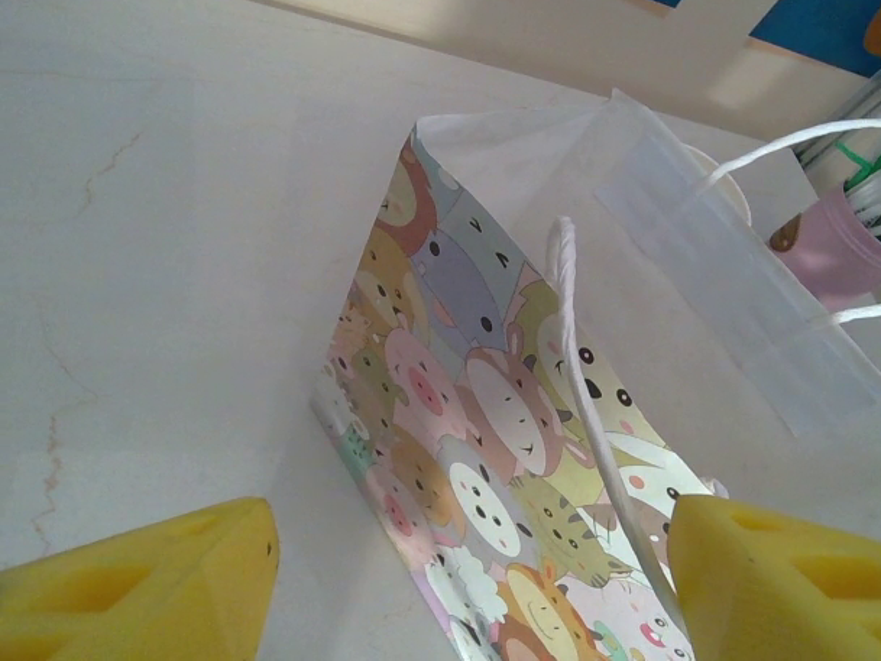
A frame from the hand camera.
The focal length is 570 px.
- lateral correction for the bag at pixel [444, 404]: left
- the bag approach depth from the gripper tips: 143 mm
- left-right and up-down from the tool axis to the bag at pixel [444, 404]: 11 mm left, 75 mm down
